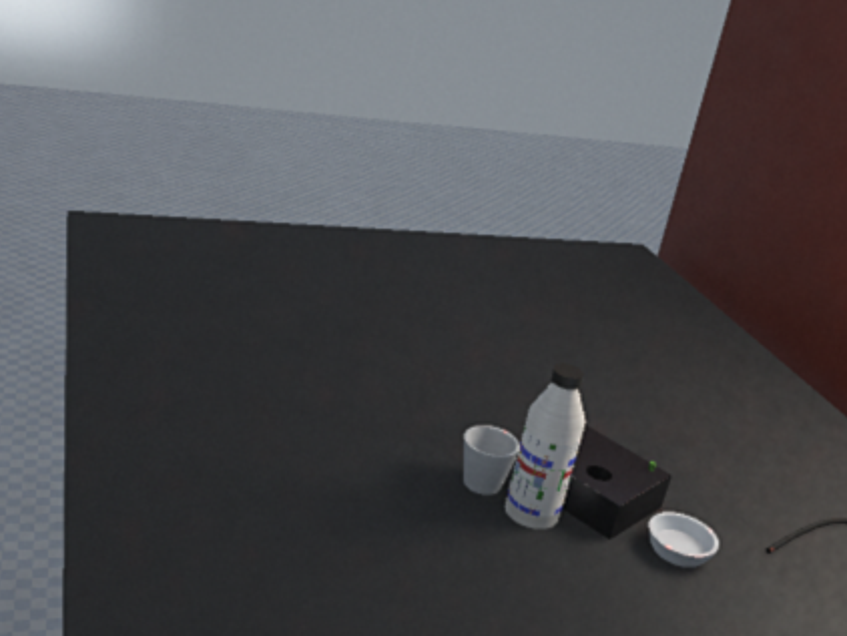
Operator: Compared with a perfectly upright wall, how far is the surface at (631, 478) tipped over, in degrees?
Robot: 90°
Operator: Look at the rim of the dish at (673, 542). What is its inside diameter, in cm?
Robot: 6 cm
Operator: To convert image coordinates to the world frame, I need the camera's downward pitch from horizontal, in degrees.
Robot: 25°
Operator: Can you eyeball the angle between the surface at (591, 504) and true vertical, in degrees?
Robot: 1°
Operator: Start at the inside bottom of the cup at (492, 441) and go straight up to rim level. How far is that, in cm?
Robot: 5 cm
